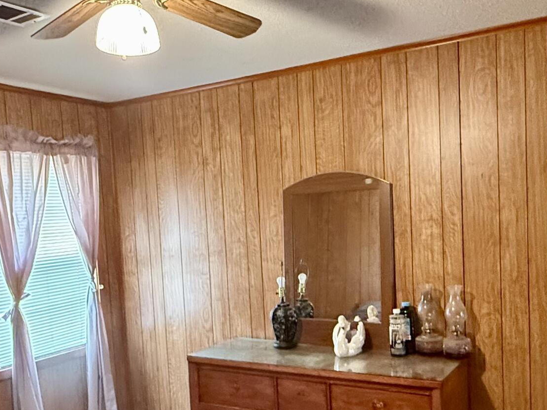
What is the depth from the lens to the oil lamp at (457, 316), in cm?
303.7
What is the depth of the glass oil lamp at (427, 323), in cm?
312.9
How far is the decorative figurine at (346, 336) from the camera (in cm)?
319.6
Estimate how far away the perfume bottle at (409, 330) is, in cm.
319.0
